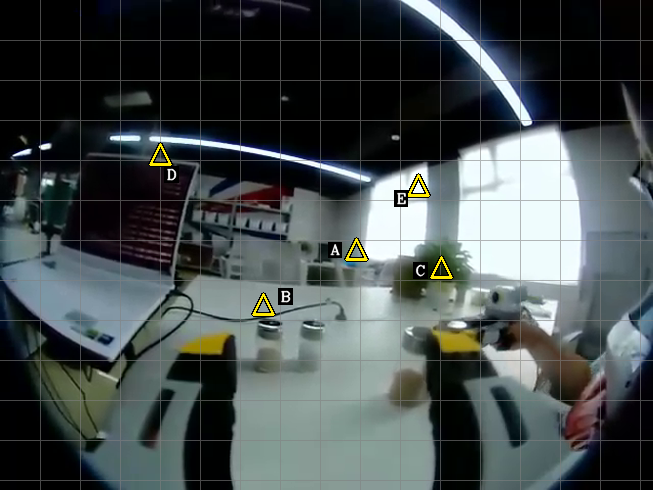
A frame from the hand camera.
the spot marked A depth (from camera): 4.83 m
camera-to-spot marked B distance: 0.73 m
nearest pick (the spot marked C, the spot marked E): the spot marked C
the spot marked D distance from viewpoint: 3.47 m
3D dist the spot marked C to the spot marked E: 2.76 m
